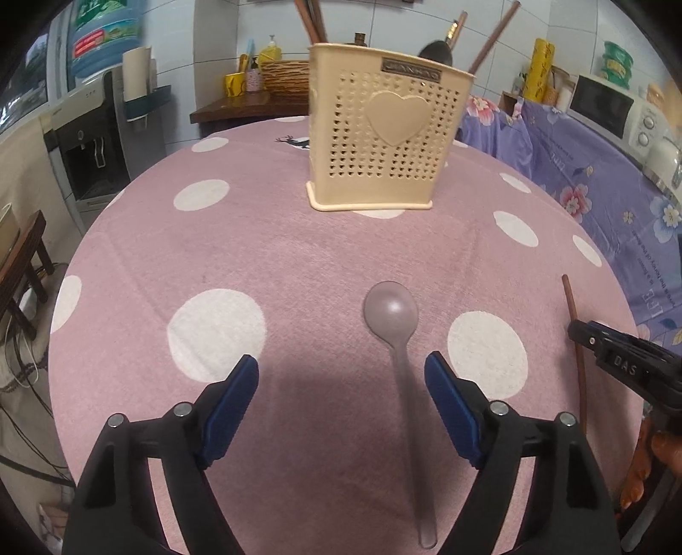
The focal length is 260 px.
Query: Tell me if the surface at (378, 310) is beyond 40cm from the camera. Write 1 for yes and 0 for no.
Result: 0
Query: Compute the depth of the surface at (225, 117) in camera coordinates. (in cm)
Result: The surface at (225, 117) sits about 63.1cm away.
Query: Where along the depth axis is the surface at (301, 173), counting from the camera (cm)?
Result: The surface at (301, 173) sits about 29.3cm away.
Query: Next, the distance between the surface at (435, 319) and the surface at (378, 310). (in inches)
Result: About 1.8in.
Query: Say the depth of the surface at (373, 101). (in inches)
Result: 6.5in, roughly.
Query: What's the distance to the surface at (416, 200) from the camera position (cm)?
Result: 25.7cm from the camera.
